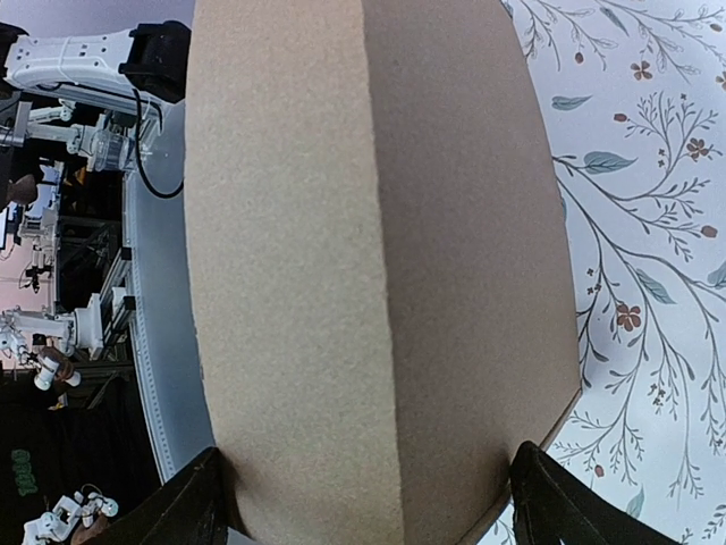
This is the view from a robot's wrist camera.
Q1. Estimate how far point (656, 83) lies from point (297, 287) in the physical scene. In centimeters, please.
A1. around 23.5 cm

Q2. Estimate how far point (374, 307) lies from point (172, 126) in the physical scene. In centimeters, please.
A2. around 70.9 cm

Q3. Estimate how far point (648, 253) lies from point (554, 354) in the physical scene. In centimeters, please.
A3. around 9.5 cm

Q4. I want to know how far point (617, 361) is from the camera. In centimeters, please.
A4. around 18.0 cm

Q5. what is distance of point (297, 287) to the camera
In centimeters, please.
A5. around 7.0 cm

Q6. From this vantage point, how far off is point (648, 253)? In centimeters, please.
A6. around 17.2 cm

